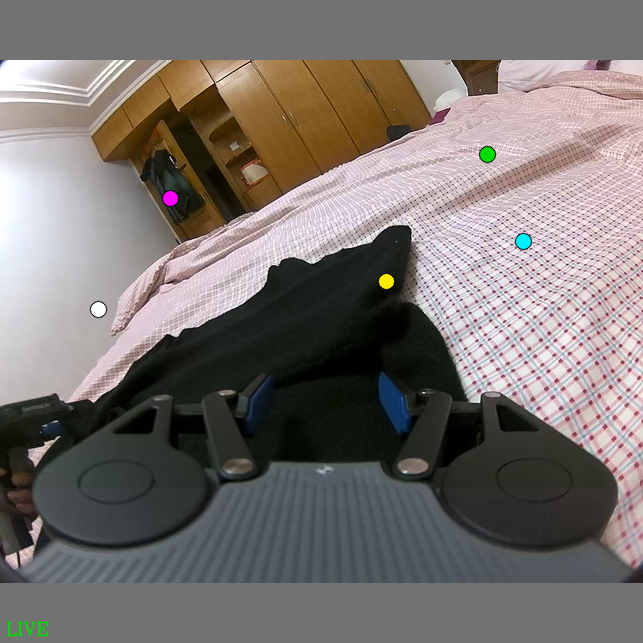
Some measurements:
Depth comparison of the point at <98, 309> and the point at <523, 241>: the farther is the point at <98, 309>.
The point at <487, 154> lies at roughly 16.1 inches from the camera.
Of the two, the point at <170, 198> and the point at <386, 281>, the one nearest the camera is the point at <386, 281>.
